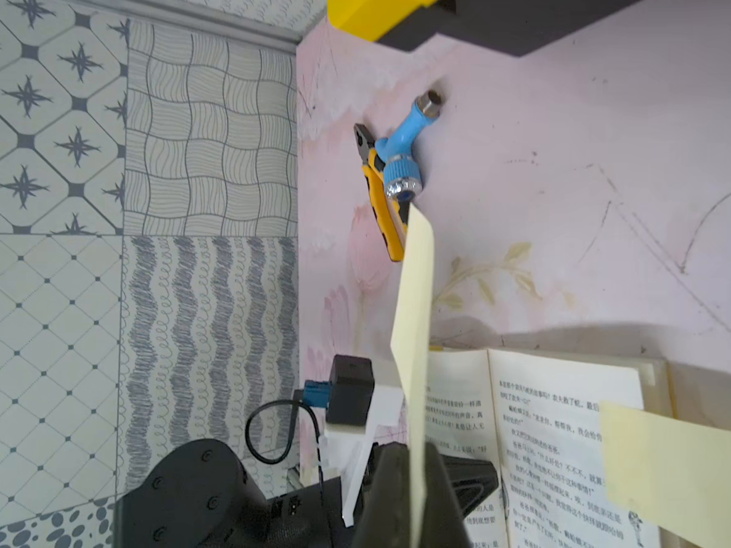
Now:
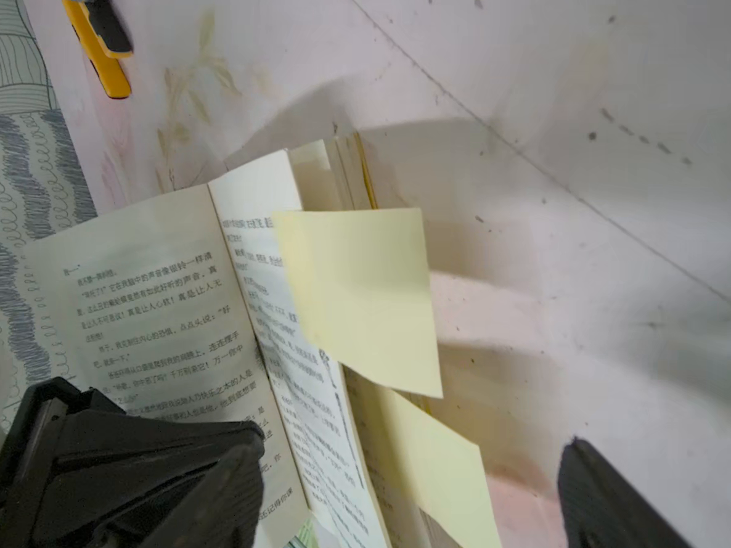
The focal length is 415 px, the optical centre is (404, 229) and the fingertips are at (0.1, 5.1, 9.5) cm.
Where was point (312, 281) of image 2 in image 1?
[643, 461]
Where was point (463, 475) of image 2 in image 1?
out of view
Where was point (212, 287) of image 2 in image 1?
[477, 428]
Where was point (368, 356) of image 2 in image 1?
[702, 532]
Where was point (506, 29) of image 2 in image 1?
out of view
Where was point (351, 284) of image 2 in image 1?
[692, 476]
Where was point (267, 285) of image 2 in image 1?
[559, 446]
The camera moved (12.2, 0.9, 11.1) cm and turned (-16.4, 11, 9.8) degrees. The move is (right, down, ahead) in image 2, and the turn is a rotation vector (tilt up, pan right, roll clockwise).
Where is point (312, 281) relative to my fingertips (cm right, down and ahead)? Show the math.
In image 1: (643, 461)
Lens distortion: small
Corrected for the turn = (643, 461) rotated by (16.4, -11, -9.8) degrees = (550, 282)
Parallax in x = 550 - 312 = 238 px
Pixels from centre = 550 - 404 = 146 px
Depth = (focal length * move right - pixels from centre * move ahead) / parallax = (415 * 12.2 - 146 * 11.1) / 238 = (5063 - 1620.6) / 238 = 3442.4 / 238 = 14.5 cm
Right of the camera = (x - centre x) * depth / focal length = (312 - 404) * 14.5 / 415 = -3.2 cm
Down from the camera = (y - centre y) * depth / focal length = (281 - 229) * 14.5 / 415 = 1.8 cm
From the fingertips = (right, down, depth) - fingertips = (-3.2, 1.8, 14.5) - (0.1, 5.1, 9.5) = (-3.3, -3.3, 5.0) cm
Between the fingers? no
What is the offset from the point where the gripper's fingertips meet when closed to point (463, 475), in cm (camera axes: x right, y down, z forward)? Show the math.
In image 1: out of view, so can't triangulate
Depth ≈ 13.1 cm
Right of the camera ≈ 1.9 cm
Down from the camera ≈ 7.2 cm
From the fingertips = (right, down, depth) - fingertips = (1.9, 7.2, 13.1) - (0.1, 5.1, 9.5) = (1.8, 2.1, 3.6) cm
Between the fingers? no
